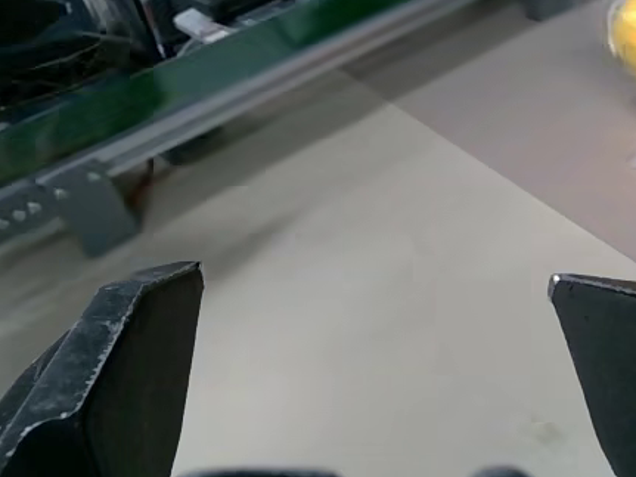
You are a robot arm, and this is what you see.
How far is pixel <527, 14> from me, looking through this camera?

About 0.529 metres.

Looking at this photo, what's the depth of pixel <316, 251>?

About 0.365 metres.

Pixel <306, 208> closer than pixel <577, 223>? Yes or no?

No.

